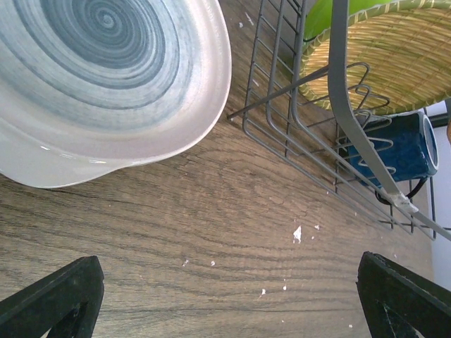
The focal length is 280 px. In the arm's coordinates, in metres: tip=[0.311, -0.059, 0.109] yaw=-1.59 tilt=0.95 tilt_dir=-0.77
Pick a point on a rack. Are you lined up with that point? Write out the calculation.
Rack: at (312, 137)
Going straight down, the gripper lands at: (116, 254)
Gap right in the image ~ 0.105 m
Gap up in the image ~ 0.078 m
Image right, in the arm's axes = (cos(yaw), sin(yaw)) = (cos(-1.59), sin(-1.59)) = (-0.019, -1.000)
Image up, in the arm's axes = (-sin(yaw), cos(yaw)) = (1.000, -0.019)
Move = gap right * image right + gap up * image up = 0.105 * (-0.019, -1.000) + 0.078 * (1.000, -0.019) = (0.076, -0.106) m
New position = tip + move = (0.311, -0.059) + (0.076, -0.106) = (0.387, -0.165) m
Length of the move = sqrt(0.076**2 + (-0.106)**2) = 0.130 m
Lined up (within 0.02 m)? 0.130 >= 0.02, so no
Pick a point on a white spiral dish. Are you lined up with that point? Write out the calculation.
White spiral dish: at (113, 84)
Going straight down, the gripper lands at: (116, 254)
Gap right in the image ~ -0.014 m
Gap up in the image ~ 0.102 m
Image right, in the arm's axes = (cos(yaw), sin(yaw)) = (cos(-1.59), sin(-1.59)) = (-0.019, -1.000)
Image up, in the arm's axes = (-sin(yaw), cos(yaw)) = (1.000, -0.019)
Move = gap right * image right + gap up * image up = -0.014 * (-0.019, -1.000) + 0.102 * (1.000, -0.019) = (0.102, 0.012) m
New position = tip + move = (0.311, -0.059) + (0.102, 0.012) = (0.413, -0.047) m
Length of the move = sqrt(0.102**2 + 0.012**2) = 0.103 m
Lined up (within 0.02 m)? 0.103 >= 0.02, so no
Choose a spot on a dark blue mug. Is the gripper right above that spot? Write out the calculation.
Dark blue mug: at (411, 158)
Going straight down, the gripper lands at: (116, 254)
Gap right in the image ~ 0.304 m
Gap up in the image ~ 0.092 m
Image right, in the arm's axes = (cos(yaw), sin(yaw)) = (cos(-1.59), sin(-1.59)) = (-0.019, -1.000)
Image up, in the arm's axes = (-sin(yaw), cos(yaw)) = (1.000, -0.019)
Move = gap right * image right + gap up * image up = 0.304 * (-0.019, -1.000) + 0.092 * (1.000, -0.019) = (0.086, -0.306) m
New position = tip + move = (0.311, -0.059) + (0.086, -0.306) = (0.397, -0.365) m
Length of the move = sqrt(0.086**2 + (-0.306)**2) = 0.318 m
Lined up (within 0.02 m)? 0.318 >= 0.02, so no
